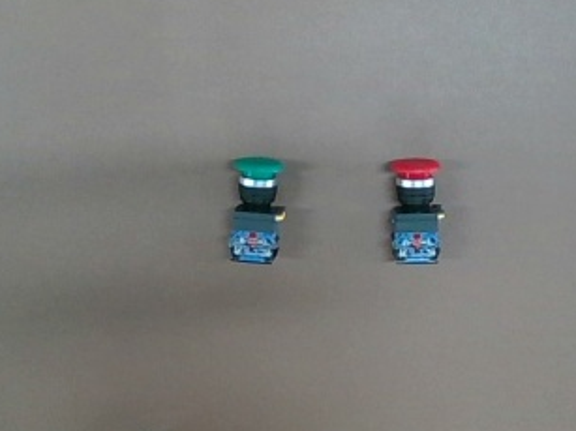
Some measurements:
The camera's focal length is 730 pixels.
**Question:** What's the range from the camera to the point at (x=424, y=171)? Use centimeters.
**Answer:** 53.9

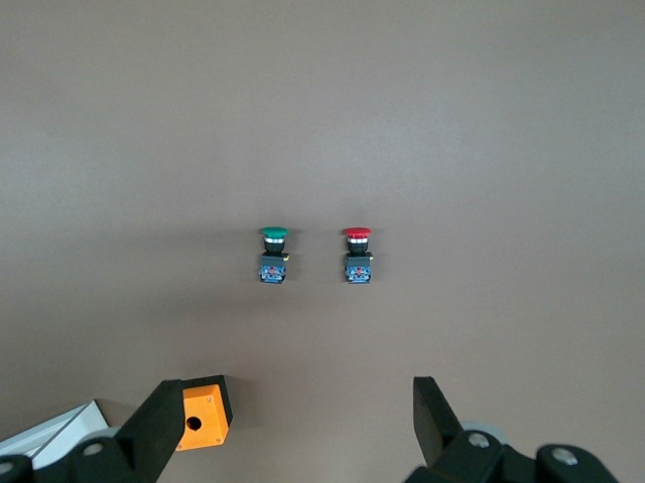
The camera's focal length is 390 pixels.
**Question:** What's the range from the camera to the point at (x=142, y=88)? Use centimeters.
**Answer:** 55.0

